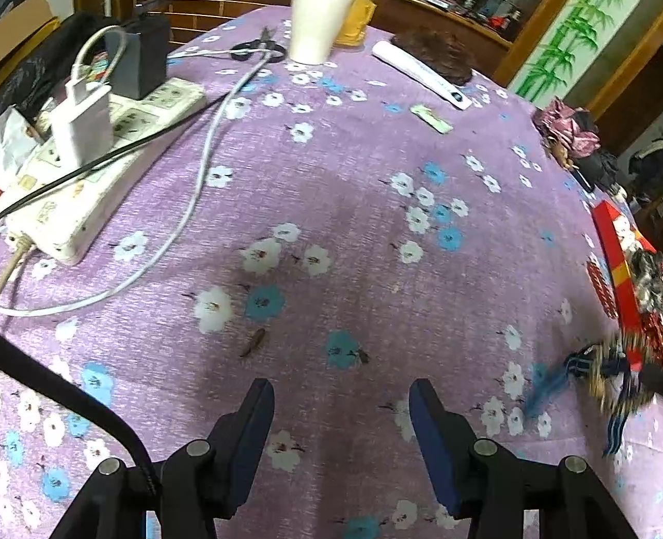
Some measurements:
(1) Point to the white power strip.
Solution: <103, 165>
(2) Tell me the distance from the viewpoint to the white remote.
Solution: 0.388 meters
